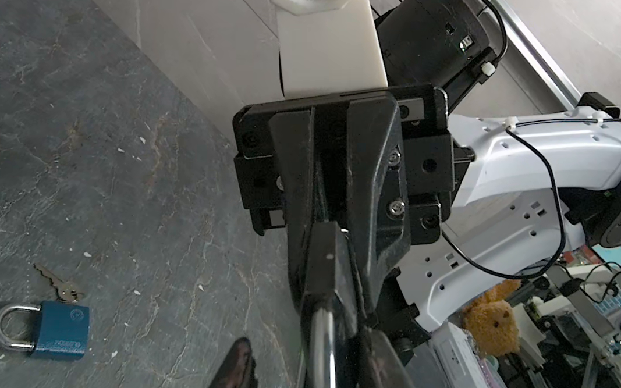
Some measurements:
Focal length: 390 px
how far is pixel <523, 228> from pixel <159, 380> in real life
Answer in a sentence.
The distance separating pixel <159, 380> and pixel <523, 228> is roughly 37.9 centimetres.

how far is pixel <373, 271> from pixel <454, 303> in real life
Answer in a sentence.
The distance separating pixel <454, 303> and pixel <373, 271> is roughly 36.9 centimetres.

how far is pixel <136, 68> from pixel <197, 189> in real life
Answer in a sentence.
The distance separating pixel <197, 189> and pixel <136, 68> is roughly 22.6 centimetres.

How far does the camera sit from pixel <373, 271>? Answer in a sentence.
The photo places pixel <373, 271> at a depth of 12.3 centimetres.

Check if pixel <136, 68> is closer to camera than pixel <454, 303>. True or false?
False

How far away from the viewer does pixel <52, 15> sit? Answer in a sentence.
Looking through the camera, pixel <52, 15> is about 52.6 centimetres away.

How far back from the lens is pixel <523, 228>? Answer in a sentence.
The distance between the lens and pixel <523, 228> is 42.2 centimetres.

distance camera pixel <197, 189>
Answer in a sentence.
Looking through the camera, pixel <197, 189> is about 55.2 centimetres away.

